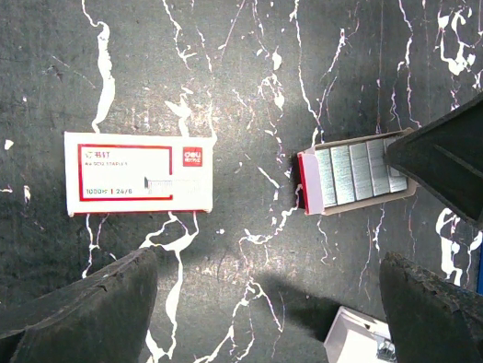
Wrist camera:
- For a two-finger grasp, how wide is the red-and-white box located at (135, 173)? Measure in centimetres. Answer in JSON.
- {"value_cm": 4}
